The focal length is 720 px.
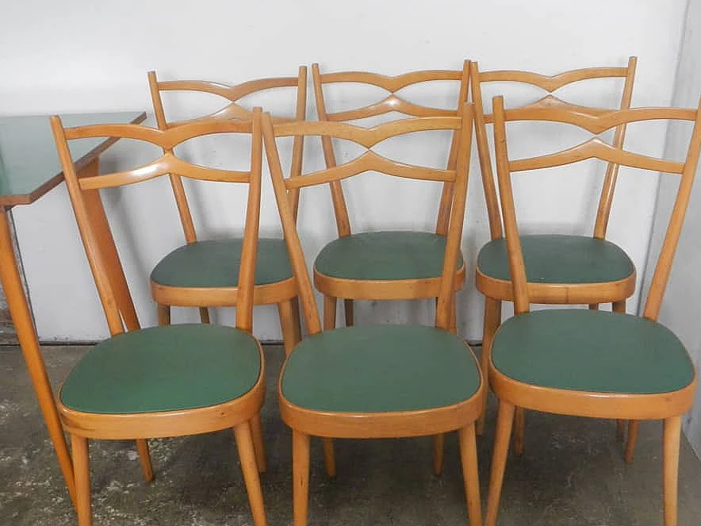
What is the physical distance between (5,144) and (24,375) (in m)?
0.93

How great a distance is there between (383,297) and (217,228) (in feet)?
2.78

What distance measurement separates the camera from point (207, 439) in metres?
2.09

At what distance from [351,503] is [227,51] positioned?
55.2 inches

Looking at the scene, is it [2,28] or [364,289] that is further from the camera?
[2,28]

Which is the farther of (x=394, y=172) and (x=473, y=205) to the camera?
(x=473, y=205)

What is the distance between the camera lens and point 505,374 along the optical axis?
143cm

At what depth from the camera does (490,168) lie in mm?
1850

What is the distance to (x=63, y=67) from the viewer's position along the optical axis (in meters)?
2.34

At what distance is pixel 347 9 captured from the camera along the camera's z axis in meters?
2.21

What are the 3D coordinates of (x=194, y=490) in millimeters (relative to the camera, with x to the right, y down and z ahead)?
(-408, 596, 1868)

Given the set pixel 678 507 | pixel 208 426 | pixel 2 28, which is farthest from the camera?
pixel 2 28

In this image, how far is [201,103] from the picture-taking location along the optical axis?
2342 millimetres

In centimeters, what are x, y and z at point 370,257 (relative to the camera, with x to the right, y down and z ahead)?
(6, -1, 197)

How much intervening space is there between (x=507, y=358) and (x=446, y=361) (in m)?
0.13

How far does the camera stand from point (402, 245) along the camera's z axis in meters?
2.04

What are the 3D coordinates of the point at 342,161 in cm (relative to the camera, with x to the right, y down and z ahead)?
(-3, -32, 234)

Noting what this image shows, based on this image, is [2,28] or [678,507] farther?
[2,28]

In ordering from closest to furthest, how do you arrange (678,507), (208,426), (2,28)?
(208,426), (678,507), (2,28)

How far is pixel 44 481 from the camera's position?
6.32 ft

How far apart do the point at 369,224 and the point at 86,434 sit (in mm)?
1287

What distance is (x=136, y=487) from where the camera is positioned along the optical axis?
189 cm

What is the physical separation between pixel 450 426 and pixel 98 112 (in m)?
1.64
